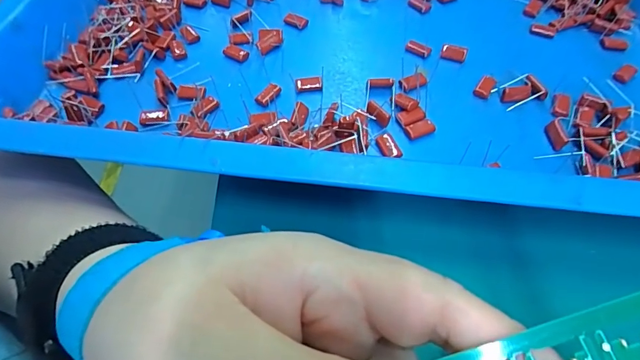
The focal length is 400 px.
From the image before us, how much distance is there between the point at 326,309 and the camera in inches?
4.05

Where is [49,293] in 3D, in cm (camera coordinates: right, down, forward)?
(-9.6, 4.0, 14.3)

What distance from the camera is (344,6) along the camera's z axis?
28.8cm

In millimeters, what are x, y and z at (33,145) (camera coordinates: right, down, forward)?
(-124, -15, 175)

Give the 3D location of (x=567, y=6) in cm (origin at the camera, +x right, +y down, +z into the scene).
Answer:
(17.8, -12.5, 29.0)

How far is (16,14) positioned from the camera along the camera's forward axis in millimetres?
236

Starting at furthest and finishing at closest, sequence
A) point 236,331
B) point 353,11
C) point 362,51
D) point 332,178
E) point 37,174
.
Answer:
point 353,11 > point 362,51 > point 37,174 > point 332,178 > point 236,331

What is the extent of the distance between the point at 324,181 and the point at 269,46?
5.27 inches

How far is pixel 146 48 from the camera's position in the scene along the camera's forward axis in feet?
0.848

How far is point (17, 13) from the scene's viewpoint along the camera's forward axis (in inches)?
9.29

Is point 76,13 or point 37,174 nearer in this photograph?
point 37,174

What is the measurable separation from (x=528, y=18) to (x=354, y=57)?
5.20 inches

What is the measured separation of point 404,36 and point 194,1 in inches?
6.10

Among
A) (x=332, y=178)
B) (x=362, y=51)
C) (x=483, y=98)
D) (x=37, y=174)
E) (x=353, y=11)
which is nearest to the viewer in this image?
(x=332, y=178)

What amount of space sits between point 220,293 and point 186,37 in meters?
0.220

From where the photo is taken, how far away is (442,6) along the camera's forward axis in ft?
0.953

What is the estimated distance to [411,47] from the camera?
0.842 feet

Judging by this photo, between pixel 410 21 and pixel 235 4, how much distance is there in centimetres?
12.7

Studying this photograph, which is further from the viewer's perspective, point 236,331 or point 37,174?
point 37,174

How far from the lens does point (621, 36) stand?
0.273 m

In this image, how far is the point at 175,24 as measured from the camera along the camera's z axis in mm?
271

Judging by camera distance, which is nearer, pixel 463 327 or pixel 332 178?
pixel 463 327

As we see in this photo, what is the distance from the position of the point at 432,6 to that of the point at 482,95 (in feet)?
0.299
